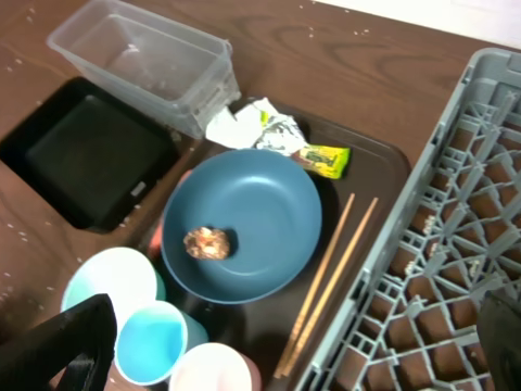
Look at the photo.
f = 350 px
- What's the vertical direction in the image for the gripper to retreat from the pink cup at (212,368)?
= up
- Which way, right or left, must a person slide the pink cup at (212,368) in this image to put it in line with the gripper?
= right
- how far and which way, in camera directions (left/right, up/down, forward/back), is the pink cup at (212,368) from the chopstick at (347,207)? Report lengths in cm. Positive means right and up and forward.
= (-14.4, -14.4, -13.7)
